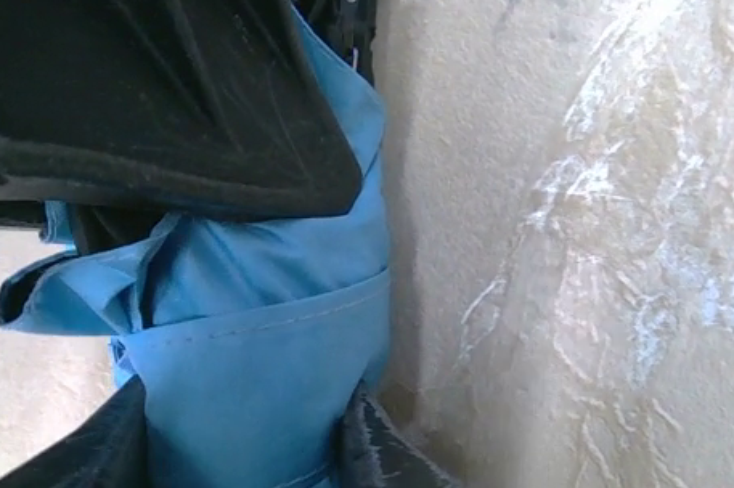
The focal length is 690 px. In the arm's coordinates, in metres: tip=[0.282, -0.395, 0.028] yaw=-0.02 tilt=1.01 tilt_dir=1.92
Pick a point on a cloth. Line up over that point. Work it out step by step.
Cloth: at (241, 309)
Going straight down, the gripper lands at: (286, 387)
Offset right in the picture ≈ 0.017 m (as if seen from straight overhead; perspective puts the point's pixel left of the landing spot)
Offset up in the picture ≈ 0.016 m
Picture right, in the arm's axes = (cos(yaw), sin(yaw)) = (cos(-0.02), sin(-0.02)) = (1.000, -0.020)
Picture up, in the arm's axes = (-sin(yaw), cos(yaw)) = (0.020, 1.000)
Move = offset right × picture right + offset up × picture up = 0.017 × (1.000, -0.020) + 0.016 × (0.020, 1.000) = (0.017, 0.016) m
Target = tip + move = (0.282, -0.395) + (0.017, 0.016) = (0.299, -0.379) m
Length of the move = √(0.017² + 0.016²) = 0.023 m
Lined up before moving (within 0.02 m)? 0.023 ≥ 0.02, so no
